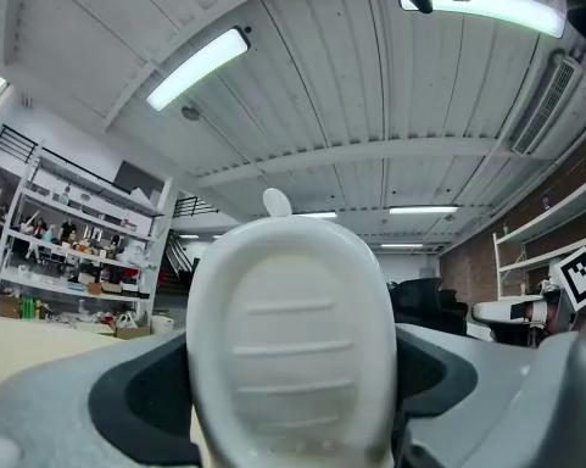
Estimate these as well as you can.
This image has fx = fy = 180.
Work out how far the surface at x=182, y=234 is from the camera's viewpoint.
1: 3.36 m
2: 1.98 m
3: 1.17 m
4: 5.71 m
4
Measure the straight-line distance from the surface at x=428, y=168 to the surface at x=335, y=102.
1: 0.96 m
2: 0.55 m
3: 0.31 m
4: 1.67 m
4
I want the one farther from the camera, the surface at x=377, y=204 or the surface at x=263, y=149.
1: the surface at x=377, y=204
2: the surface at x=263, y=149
1
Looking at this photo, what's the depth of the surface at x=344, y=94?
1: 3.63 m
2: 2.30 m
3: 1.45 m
3
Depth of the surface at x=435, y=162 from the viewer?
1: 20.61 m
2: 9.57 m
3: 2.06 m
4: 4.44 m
3
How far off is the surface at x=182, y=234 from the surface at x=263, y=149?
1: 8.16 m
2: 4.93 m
2
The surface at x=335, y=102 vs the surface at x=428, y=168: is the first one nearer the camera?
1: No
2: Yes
2
